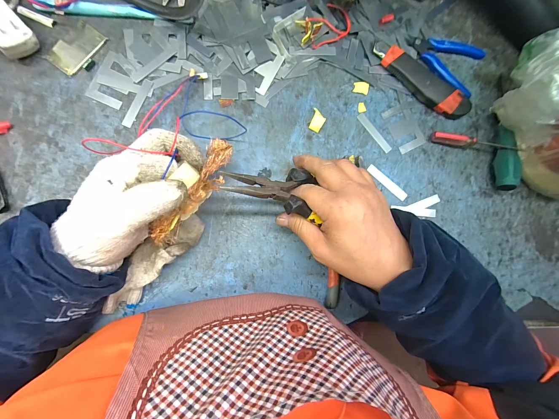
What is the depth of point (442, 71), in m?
0.364
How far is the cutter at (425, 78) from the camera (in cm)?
36.1
